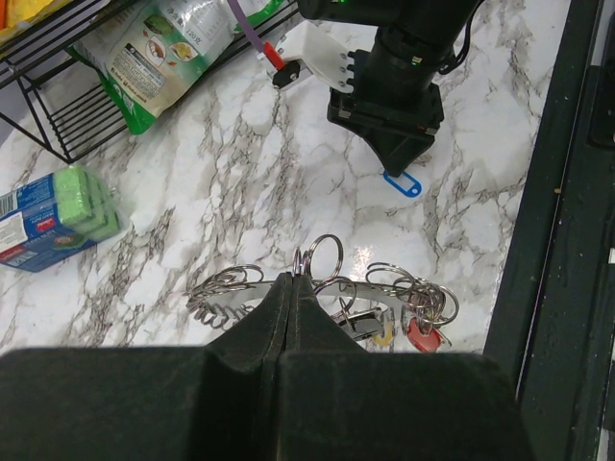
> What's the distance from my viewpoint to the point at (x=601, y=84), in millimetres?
Around 419 mm.
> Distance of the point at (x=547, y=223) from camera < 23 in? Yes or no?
yes
